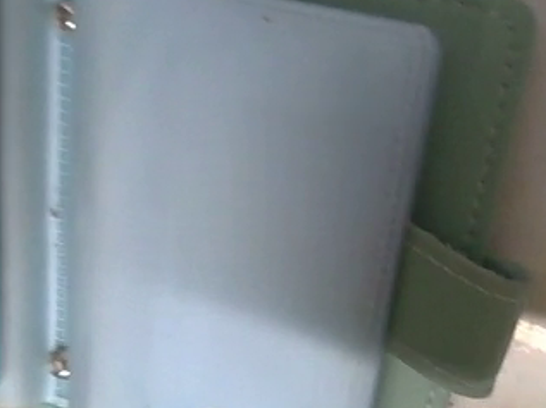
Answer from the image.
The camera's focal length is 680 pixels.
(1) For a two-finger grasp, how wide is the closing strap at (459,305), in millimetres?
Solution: 19
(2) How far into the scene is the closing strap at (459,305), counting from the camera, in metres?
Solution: 0.103
